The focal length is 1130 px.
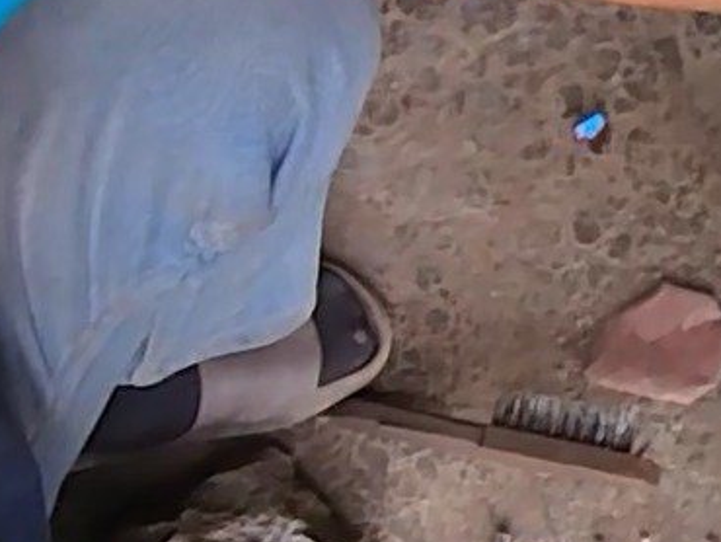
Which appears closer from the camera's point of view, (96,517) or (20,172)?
(20,172)

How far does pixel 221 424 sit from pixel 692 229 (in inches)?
15.47

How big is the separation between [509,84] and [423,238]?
0.146 m

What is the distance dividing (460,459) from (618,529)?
0.404 feet

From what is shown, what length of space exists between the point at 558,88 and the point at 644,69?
7.4 centimetres

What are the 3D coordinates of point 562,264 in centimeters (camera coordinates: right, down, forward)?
(15.4, -0.5, 86.0)

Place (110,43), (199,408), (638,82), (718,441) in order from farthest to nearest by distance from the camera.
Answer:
(638,82)
(718,441)
(199,408)
(110,43)

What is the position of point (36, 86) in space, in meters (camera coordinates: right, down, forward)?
(-0.111, -0.063, 0.390)

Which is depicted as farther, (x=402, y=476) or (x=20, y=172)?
(x=402, y=476)

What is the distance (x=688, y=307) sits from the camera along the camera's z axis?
2.782 ft

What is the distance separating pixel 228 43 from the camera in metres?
0.369

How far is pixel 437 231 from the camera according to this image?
0.859 m

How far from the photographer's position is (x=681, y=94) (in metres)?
0.908

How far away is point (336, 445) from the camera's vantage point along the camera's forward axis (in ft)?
2.629

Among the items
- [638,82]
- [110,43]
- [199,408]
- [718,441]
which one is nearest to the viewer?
[110,43]

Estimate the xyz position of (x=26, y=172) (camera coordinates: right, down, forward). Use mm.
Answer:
(-119, -35, 404)

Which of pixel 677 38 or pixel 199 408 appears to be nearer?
pixel 199 408

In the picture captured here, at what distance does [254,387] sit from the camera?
2.459ft

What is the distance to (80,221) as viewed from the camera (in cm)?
41.6

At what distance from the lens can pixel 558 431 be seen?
75.3 cm

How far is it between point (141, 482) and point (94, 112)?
0.440m

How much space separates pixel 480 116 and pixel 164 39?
540mm

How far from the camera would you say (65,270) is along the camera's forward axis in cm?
43.6
